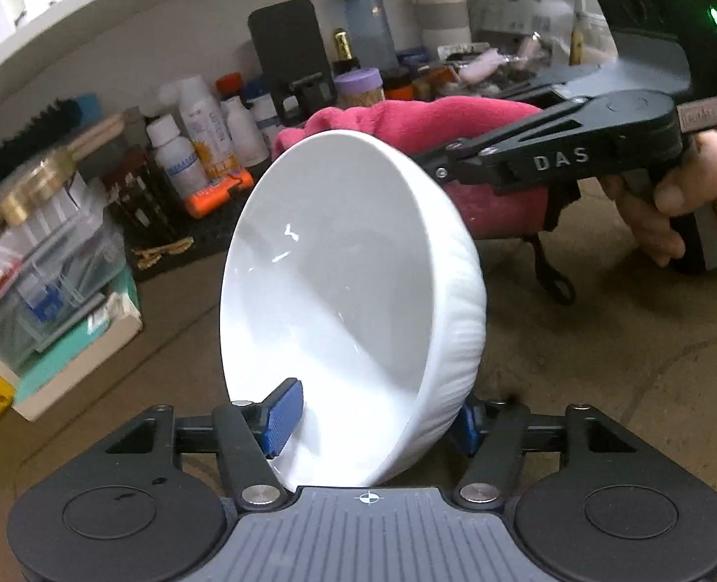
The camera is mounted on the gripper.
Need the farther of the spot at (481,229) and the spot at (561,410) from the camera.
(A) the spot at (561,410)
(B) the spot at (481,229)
(B) the spot at (481,229)
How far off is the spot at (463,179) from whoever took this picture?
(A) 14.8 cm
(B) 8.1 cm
(A) 14.8 cm
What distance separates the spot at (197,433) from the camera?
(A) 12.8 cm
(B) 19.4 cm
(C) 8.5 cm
(C) 8.5 cm
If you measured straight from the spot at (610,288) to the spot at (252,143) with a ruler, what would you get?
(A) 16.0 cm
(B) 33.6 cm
(B) 33.6 cm
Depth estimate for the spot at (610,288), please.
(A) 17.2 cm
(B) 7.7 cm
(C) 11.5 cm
(A) 17.2 cm
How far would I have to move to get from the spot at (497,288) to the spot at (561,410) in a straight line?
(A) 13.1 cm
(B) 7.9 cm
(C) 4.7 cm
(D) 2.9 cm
(B) 7.9 cm
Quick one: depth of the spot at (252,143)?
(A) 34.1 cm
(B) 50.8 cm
(A) 34.1 cm
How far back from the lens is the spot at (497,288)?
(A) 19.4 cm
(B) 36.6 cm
(A) 19.4 cm
